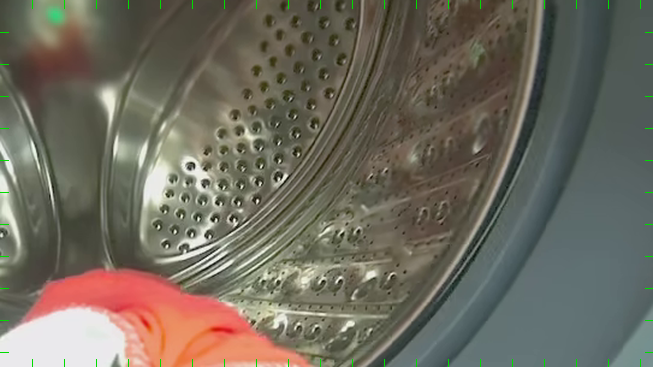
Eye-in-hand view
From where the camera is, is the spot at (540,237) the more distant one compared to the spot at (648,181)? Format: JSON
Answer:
{"result": true}
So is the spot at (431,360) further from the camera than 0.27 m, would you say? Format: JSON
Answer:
{"result": false}
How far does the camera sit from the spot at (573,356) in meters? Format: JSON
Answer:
{"result_m": 0.171}
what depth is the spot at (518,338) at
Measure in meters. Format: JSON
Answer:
{"result_m": 0.189}
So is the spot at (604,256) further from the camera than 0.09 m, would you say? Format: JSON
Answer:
{"result": true}
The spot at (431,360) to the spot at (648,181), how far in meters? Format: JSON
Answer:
{"result_m": 0.091}
